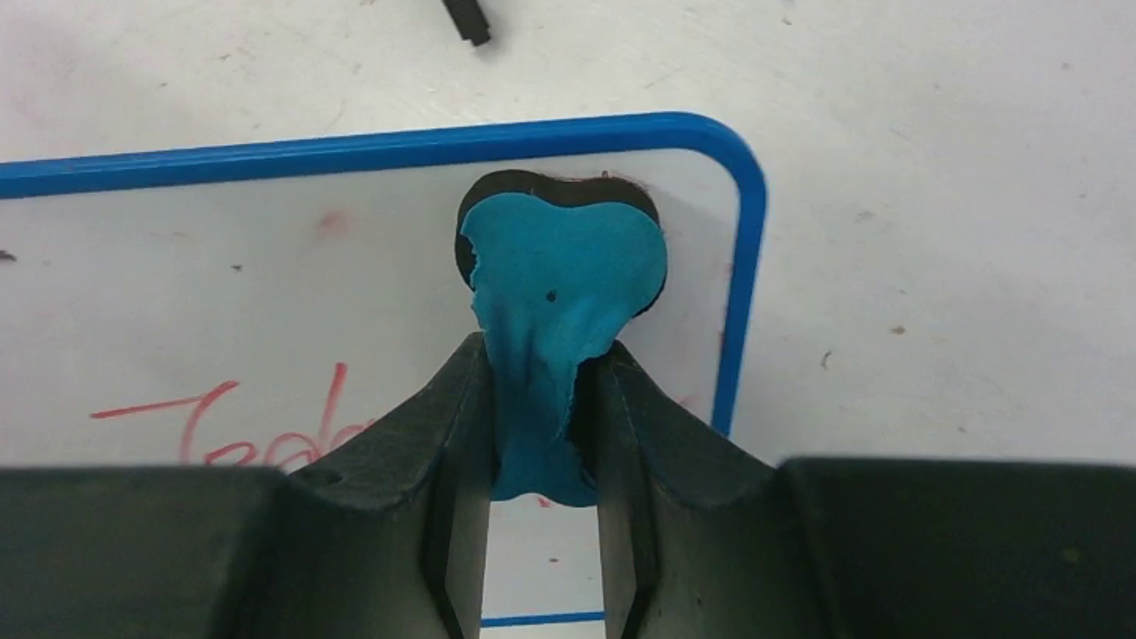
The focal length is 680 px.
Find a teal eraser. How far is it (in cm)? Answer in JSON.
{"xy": [563, 262], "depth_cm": 11.6}
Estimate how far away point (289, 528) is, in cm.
4.0
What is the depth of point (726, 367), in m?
0.153
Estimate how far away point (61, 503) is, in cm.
3.3
